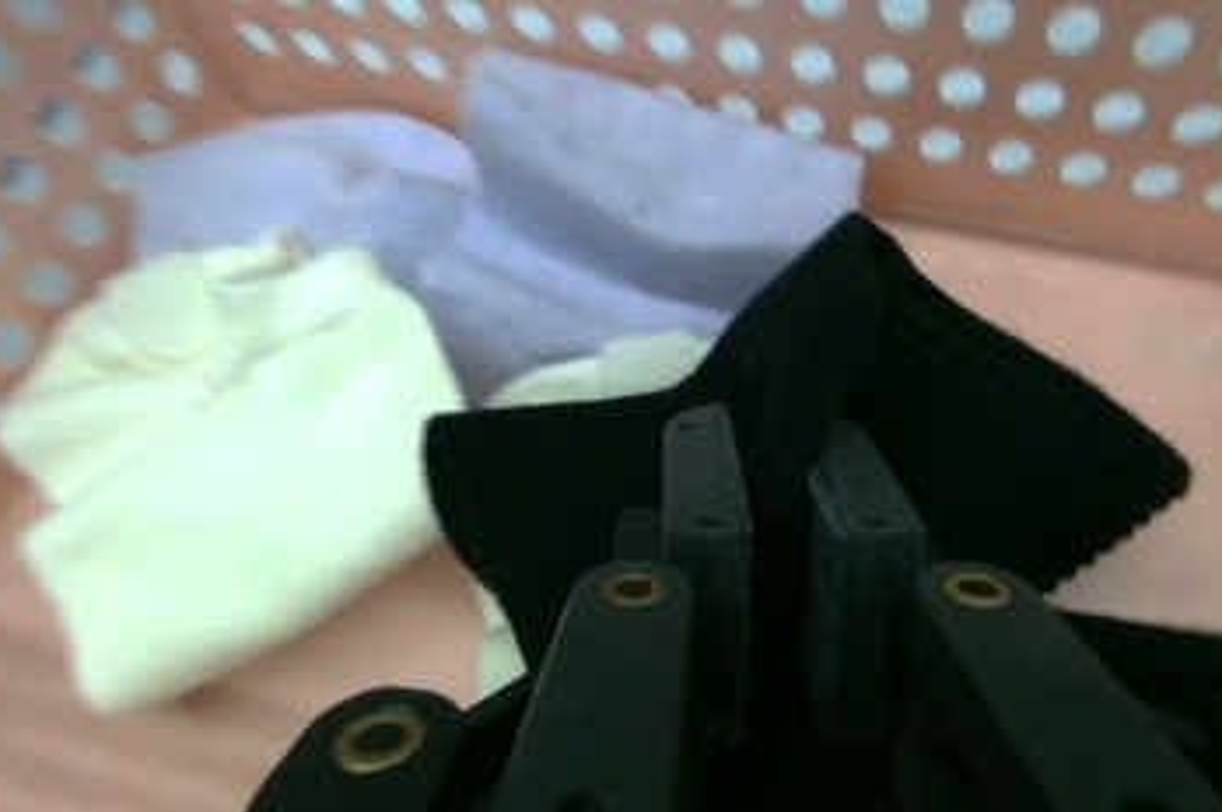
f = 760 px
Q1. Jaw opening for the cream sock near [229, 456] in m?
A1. 0.08 m

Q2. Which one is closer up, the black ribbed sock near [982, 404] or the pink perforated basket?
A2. the black ribbed sock

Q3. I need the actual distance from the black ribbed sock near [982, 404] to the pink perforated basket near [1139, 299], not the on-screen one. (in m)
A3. 0.08 m

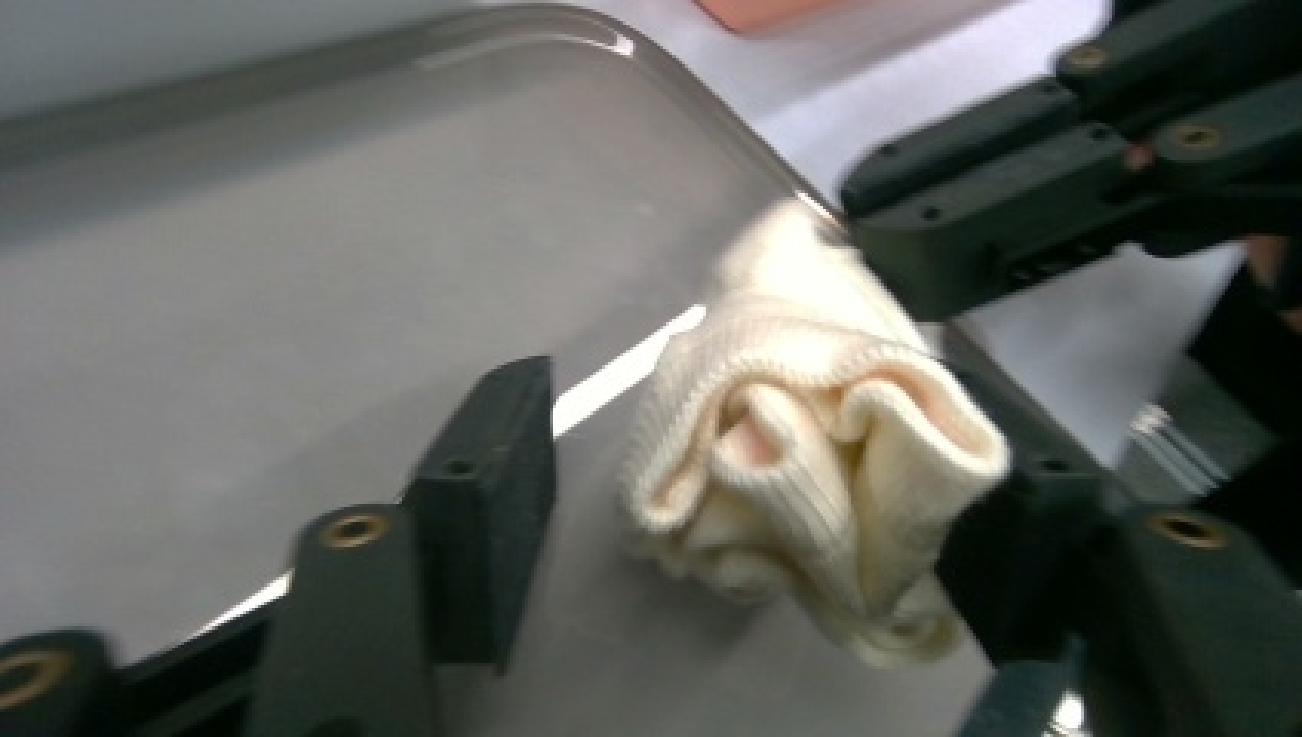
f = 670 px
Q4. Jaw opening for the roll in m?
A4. 0.04 m

